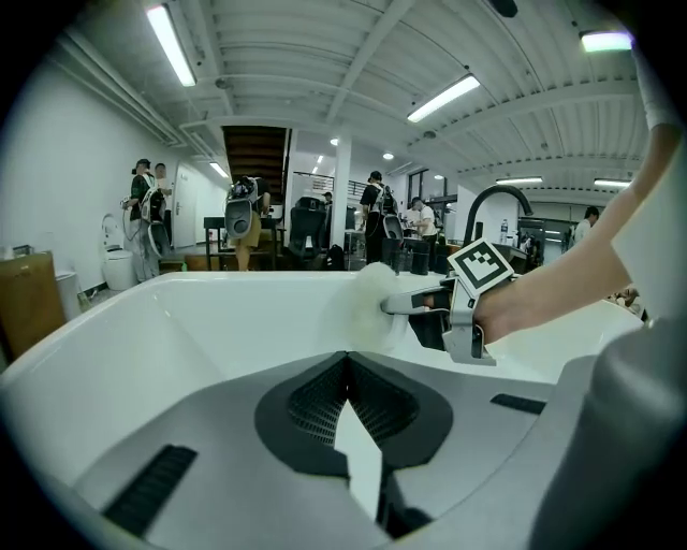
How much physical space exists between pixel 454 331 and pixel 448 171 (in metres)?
4.918

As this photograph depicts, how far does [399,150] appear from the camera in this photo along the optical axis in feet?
9.485

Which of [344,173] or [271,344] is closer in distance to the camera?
[271,344]

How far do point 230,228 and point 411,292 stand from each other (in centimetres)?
197.7

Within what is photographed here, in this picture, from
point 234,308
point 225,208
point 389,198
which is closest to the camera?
point 234,308

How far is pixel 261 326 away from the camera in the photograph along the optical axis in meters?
0.260

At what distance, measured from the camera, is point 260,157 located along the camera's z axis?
282.4 cm

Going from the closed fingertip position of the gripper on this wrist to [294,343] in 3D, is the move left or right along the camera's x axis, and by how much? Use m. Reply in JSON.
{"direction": "left", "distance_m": 0.108}

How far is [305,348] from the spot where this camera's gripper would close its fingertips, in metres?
0.219

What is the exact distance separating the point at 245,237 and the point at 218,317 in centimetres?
175.9

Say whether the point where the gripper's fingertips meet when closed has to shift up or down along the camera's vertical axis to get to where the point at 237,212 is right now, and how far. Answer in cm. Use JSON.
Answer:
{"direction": "up", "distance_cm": 72.0}

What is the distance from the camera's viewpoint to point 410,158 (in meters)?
3.114

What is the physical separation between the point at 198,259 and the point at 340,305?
2984 millimetres

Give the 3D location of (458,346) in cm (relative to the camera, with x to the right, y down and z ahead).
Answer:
(14.7, 9.8, 18.2)

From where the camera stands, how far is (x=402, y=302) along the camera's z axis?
244 mm

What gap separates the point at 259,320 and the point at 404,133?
3.828 m

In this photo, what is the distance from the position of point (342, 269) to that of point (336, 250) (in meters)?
0.331

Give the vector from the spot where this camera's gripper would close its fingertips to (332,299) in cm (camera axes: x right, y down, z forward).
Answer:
(-3.8, -0.4, 18.8)

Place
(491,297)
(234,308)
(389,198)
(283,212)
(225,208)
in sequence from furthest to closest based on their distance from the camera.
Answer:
(283,212) → (389,198) → (225,208) → (234,308) → (491,297)

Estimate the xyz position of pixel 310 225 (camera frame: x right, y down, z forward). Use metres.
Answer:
(-0.492, -0.626, 2.057)

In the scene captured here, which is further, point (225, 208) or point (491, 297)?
point (225, 208)

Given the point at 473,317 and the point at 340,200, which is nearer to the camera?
the point at 473,317

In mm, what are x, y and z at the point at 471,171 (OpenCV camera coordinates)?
(3267, -2691, 3282)

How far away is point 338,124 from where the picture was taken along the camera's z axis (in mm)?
2321

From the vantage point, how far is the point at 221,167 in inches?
128.91

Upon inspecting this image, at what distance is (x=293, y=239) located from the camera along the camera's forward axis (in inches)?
81.52

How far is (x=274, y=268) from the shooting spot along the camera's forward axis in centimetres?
214.5
